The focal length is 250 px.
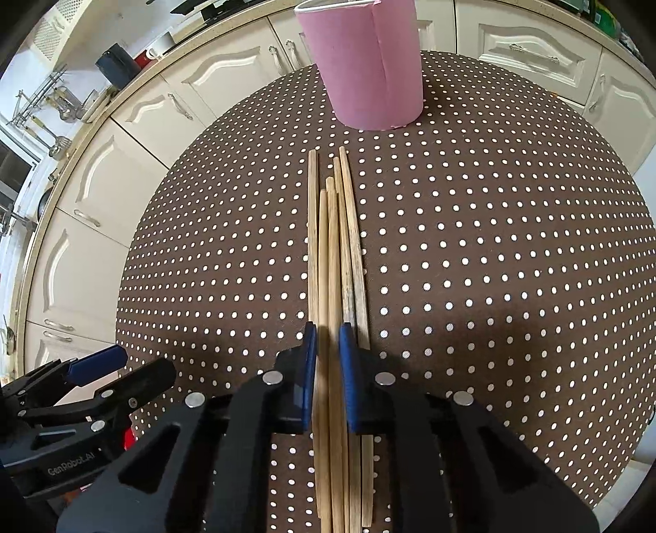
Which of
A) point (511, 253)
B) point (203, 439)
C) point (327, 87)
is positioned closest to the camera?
point (203, 439)

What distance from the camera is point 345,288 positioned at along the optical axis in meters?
0.14

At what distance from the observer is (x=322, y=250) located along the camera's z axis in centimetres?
15.0

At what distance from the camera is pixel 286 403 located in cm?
7.1

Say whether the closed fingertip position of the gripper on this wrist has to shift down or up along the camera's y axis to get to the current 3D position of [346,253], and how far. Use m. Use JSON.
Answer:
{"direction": "up", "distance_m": 0.045}

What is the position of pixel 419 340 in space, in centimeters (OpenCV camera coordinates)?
(4.8, 3.8, 12.2)

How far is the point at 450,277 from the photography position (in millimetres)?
127

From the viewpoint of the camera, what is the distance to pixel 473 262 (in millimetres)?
126

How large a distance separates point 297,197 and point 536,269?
0.17m

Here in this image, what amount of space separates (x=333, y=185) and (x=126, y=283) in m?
0.24

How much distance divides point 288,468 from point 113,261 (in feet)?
3.63

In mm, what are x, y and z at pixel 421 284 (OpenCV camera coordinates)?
(51, 9, 131)

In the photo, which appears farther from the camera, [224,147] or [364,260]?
[224,147]

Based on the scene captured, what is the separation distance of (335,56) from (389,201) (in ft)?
0.35

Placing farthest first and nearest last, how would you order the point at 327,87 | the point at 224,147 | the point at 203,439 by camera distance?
1. the point at 224,147
2. the point at 327,87
3. the point at 203,439

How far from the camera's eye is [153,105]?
1.958 feet

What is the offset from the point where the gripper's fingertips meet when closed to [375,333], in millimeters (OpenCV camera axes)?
(24, -1, 0)

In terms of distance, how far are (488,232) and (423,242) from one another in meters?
0.04

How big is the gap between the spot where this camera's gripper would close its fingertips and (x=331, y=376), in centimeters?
2.2

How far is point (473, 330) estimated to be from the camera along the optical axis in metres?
0.12

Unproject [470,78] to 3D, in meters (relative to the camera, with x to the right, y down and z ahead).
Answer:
(0.149, -0.197, 0.175)

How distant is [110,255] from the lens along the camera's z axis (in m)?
0.76

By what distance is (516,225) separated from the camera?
123 mm

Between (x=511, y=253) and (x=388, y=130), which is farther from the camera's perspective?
(x=388, y=130)

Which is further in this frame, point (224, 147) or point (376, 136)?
point (224, 147)

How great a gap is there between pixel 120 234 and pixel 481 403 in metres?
1.20

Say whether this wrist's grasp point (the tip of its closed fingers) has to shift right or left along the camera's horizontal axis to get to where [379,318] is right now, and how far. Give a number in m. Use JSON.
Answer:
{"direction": "right", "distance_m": 0.026}
